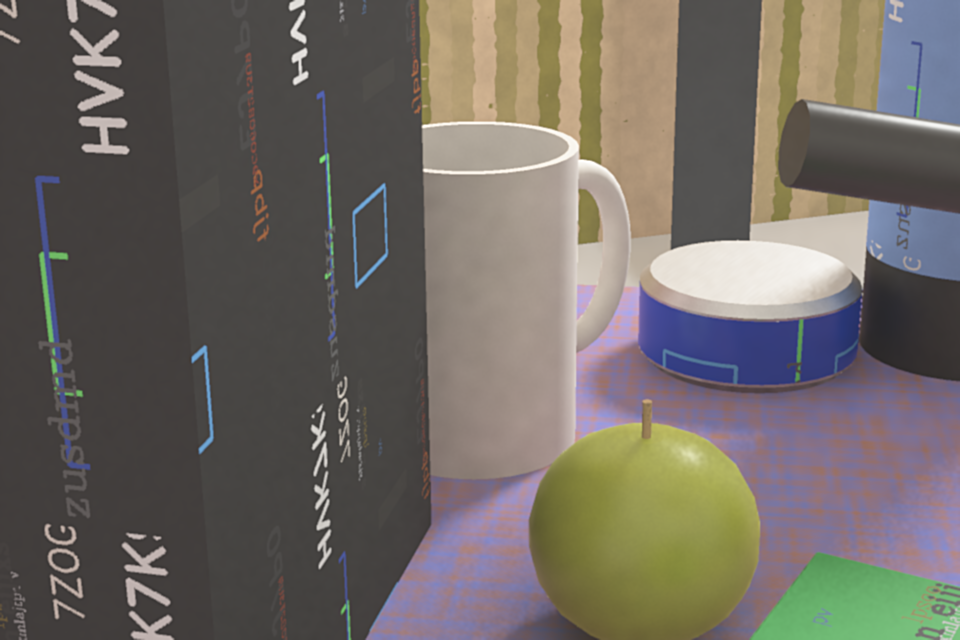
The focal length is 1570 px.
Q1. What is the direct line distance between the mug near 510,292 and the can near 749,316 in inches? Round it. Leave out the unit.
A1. 4

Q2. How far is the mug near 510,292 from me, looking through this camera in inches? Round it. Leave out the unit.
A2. 20

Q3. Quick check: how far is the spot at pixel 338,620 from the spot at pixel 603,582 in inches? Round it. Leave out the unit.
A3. 3

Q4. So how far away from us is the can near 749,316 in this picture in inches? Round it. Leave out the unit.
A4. 22

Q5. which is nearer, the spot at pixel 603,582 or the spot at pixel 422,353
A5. spot at pixel 603,582

